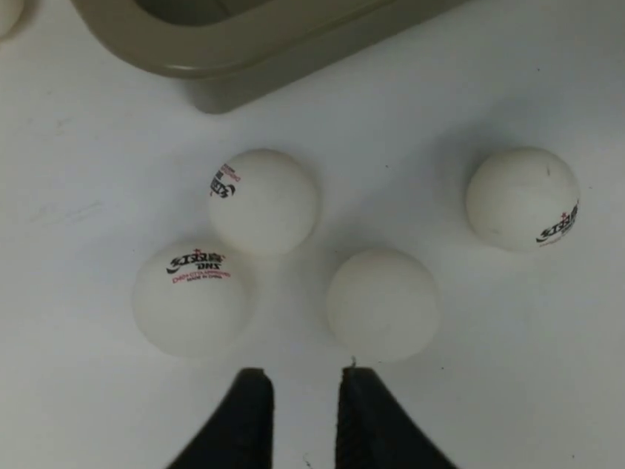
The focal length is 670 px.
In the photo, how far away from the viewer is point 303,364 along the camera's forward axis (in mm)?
244

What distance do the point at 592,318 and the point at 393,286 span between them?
3.60 inches

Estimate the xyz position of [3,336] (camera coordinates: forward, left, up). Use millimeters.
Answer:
(236, 110, -37)

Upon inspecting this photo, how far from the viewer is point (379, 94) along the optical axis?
285 millimetres

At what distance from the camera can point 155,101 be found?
0.897 ft

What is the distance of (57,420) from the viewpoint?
228 mm

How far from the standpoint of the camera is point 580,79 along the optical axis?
0.298m

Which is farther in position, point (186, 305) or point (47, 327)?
point (47, 327)

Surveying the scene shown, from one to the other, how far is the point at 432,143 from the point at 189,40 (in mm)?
130

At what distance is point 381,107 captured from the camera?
28.3 centimetres

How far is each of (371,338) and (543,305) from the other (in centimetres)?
8.0

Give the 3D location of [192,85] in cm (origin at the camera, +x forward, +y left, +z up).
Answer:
(23.9, 4.3, 5.3)

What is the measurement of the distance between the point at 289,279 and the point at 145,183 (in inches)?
2.68

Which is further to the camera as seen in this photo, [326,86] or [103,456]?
[326,86]

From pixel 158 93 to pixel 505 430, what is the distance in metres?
0.188

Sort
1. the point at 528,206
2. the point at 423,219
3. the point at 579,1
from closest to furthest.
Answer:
the point at 528,206 → the point at 423,219 → the point at 579,1

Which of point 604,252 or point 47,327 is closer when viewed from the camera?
point 47,327

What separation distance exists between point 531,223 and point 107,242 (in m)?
0.155

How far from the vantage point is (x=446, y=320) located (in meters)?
0.255

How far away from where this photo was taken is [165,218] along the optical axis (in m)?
0.257

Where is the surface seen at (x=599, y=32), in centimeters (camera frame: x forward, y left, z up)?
(30.8, -12.9, 9.1)

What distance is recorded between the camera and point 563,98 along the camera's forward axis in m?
0.294

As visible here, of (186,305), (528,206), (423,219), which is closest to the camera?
(186,305)
